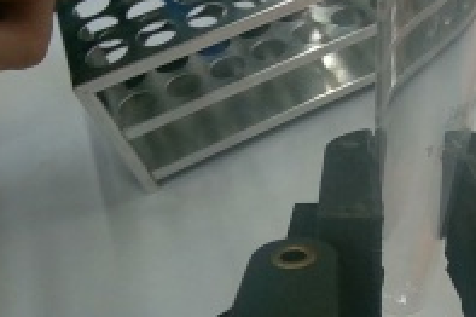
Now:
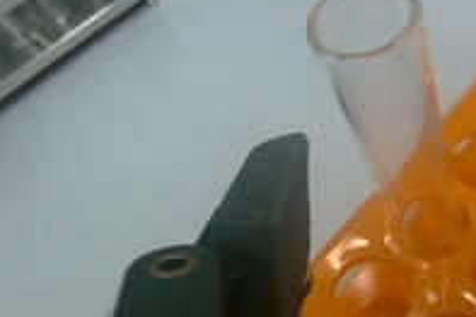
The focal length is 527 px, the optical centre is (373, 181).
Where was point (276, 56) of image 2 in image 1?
out of view
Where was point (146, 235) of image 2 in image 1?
out of view
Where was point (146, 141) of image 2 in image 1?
out of view
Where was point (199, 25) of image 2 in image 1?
out of view
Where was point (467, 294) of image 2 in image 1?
out of view
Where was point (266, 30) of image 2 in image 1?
out of view
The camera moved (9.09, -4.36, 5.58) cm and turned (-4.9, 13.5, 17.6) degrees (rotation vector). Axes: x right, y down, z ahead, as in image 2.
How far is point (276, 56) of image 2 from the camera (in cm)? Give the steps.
Match in image 1: out of view, so can't triangulate
Depth by eye: about 23.5 cm
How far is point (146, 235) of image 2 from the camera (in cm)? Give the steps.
Match in image 1: out of view, so can't triangulate
Depth by eye: about 19.3 cm
